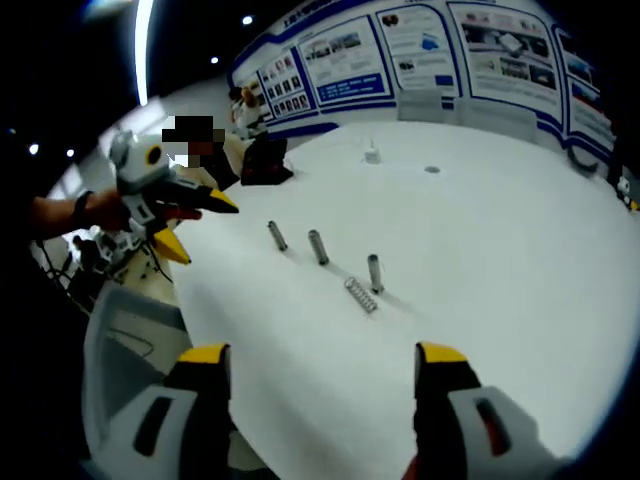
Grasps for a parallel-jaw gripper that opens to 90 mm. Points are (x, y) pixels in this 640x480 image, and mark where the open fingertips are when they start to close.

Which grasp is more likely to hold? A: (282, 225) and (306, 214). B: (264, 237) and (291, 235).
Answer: B

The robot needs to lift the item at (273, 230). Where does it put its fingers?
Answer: [[262, 243], [292, 230]]

